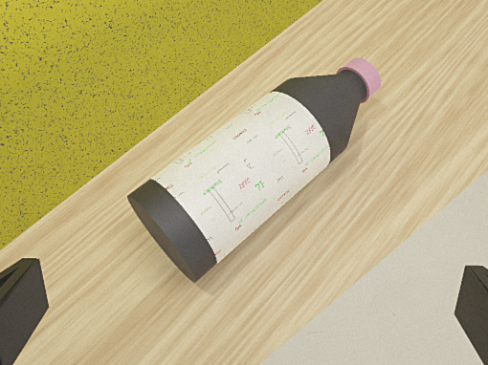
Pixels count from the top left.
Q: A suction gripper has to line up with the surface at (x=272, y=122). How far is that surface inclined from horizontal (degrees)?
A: Approx. 9°.
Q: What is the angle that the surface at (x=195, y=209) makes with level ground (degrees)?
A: Approx. 31°.
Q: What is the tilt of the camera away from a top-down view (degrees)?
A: Approx. 36°.
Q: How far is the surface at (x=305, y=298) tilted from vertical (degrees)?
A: Approx. 90°.
